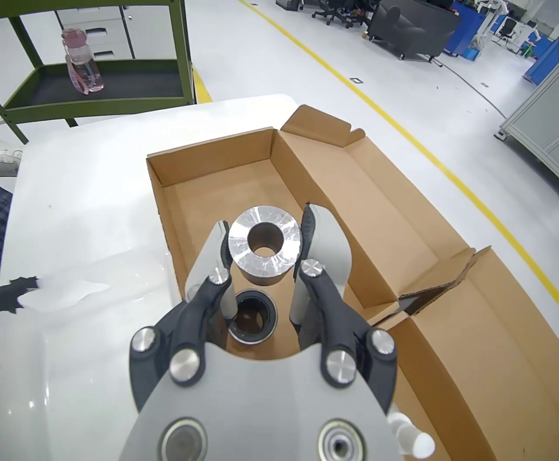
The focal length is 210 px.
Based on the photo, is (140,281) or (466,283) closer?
(140,281)

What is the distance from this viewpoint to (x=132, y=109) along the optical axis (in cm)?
69.8

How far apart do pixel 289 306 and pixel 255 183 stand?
21.0 centimetres

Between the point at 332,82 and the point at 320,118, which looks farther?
the point at 332,82

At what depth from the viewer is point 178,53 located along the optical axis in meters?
0.63

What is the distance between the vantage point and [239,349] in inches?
9.55

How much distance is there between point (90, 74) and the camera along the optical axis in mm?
739

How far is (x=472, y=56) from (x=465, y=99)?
1.98 m

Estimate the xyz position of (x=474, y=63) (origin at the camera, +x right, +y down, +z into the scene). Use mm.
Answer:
(3380, -2634, 3051)

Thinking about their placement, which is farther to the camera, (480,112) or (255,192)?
(480,112)

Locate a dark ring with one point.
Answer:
[271,317]

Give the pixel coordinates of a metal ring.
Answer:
(282, 261)

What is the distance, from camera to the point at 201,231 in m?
0.32

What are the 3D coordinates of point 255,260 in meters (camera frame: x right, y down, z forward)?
(-0.009, 0.020, 0.108)

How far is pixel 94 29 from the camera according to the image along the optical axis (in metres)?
1.21

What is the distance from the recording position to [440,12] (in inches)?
82.60

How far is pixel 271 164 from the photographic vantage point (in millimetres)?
398

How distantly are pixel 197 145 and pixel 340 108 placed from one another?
173.1 cm

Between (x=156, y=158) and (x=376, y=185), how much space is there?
400 millimetres
